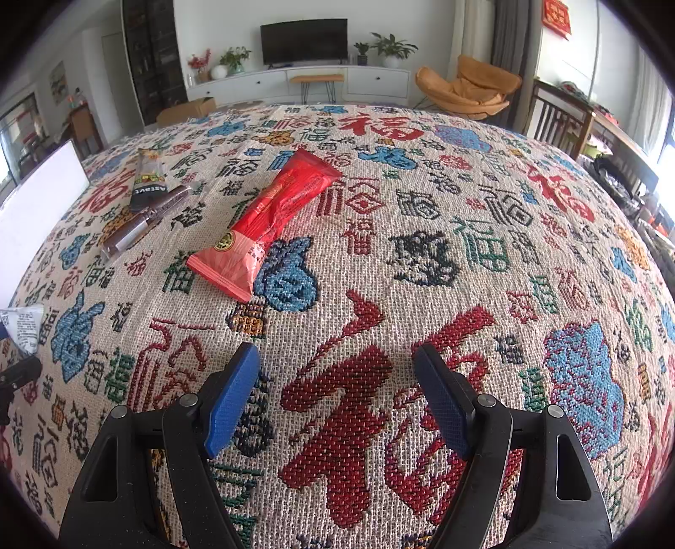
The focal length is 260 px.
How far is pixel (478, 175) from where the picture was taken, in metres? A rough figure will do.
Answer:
0.23 m or so.
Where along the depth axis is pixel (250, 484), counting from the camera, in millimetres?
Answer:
Looks like 81 mm.
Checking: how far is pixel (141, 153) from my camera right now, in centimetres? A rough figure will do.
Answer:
Somewhere near 27 cm.
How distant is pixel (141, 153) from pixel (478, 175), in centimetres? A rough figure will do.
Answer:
Around 45 cm.
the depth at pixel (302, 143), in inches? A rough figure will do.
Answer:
Around 11 in.
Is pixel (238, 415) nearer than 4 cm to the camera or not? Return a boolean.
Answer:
False
